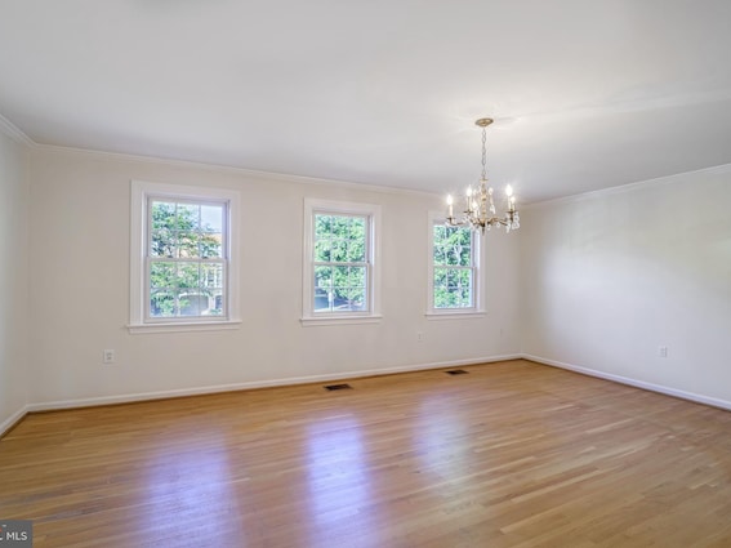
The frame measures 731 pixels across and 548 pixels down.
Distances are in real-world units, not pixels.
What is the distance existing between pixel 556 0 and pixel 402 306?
3956 mm

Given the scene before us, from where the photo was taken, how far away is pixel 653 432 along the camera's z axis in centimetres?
333

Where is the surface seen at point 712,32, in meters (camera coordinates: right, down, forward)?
(1.70, -1.18, 1.88)

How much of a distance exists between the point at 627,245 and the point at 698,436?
8.01 ft

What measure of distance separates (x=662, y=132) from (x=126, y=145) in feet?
15.4

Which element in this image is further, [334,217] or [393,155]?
[334,217]

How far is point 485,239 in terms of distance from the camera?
19.6 ft

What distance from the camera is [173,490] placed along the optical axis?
2.27 metres

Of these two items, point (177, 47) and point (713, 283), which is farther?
point (713, 283)

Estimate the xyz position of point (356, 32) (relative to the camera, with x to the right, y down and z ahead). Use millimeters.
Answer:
(-47, -1210, 1881)

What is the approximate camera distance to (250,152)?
12.1ft

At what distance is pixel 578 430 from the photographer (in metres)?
3.35

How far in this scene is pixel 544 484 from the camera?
8.01ft

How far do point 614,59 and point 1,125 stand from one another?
14.2ft

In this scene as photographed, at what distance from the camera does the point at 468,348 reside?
5.79 metres

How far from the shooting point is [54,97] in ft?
8.35

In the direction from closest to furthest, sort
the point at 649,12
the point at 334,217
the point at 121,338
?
the point at 649,12
the point at 121,338
the point at 334,217

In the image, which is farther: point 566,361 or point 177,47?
point 566,361

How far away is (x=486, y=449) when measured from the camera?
115 inches

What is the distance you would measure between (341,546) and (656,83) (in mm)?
3206

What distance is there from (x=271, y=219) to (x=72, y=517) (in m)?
3.18

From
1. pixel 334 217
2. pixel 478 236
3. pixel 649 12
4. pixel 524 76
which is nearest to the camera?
pixel 649 12

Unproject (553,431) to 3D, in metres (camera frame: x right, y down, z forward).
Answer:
(1.63, 1.36, 3.29)
